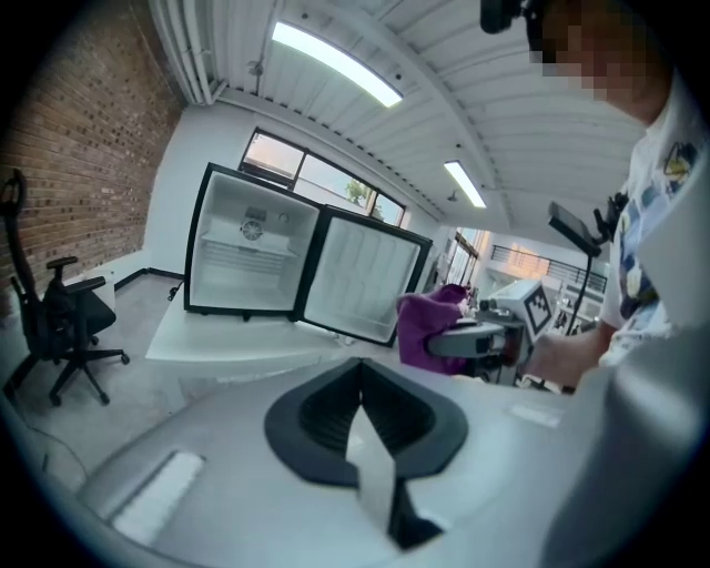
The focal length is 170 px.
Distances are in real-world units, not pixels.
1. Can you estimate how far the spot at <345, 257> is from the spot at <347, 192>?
About 292.2 centimetres.
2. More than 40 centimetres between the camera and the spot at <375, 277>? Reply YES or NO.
YES
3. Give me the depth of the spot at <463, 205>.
About 313.0 centimetres from the camera.
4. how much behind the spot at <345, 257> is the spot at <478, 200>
Approximately 149.7 centimetres.
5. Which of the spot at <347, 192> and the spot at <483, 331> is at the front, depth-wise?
I'd say the spot at <483, 331>.
